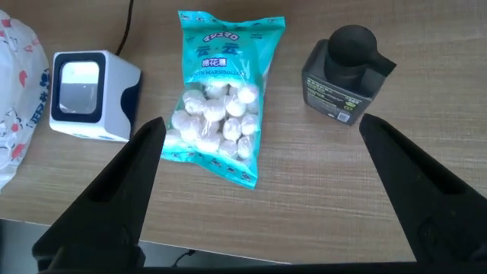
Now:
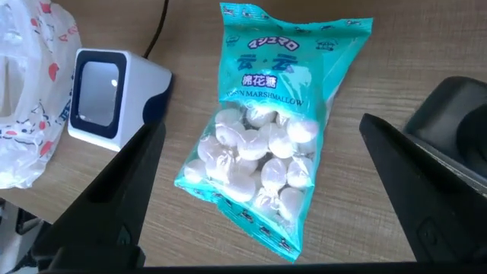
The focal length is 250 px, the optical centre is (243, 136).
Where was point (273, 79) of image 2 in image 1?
[224, 60]
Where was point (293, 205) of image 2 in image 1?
[248, 147]
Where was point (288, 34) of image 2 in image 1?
[230, 30]
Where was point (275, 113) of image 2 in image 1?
[228, 85]
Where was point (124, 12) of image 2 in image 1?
[87, 24]
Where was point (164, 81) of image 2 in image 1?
[135, 76]
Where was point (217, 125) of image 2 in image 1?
[185, 100]
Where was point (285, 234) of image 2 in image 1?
[245, 168]
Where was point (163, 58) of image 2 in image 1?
[131, 60]
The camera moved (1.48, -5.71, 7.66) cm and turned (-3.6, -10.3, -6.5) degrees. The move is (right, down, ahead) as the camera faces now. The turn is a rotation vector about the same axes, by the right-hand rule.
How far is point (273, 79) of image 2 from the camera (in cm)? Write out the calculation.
In image 1: (224, 60)
Lens distortion: small
Without the rotation = (224, 60) rotated by (3.6, 10.3, 6.5) degrees = (279, 43)
Shift in y = 43 − 79 = -36 px
Pixels from centre = 43 − 136 = -93 px
Depth = (focal length × move down − pixels from centre × move ahead) / shift = (250 × (-5.71) − (-93) × 7.66) / (-36) = (-1427.5 − (-712.38)) / (-36) = -715.12 / (-36) = 19.9 cm
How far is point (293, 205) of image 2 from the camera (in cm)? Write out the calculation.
In image 1: (248, 147)
Lens distortion: small
Without the rotation = (248, 147) rotated by (3.6, 10.3, 6.5) degrees = (293, 134)
Shift in y = 134 − 205 = -71 px
Pixels from centre = 134 − 136 = -2 px
Depth = (focal length × move down − pixels from centre × move ahead) / shift = (250 × (-5.71) − (-2) × 7.66) / (-71) = (-1427.5 − (-15.32)) / (-71) = -1412.18 / (-71) = 19.9 cm
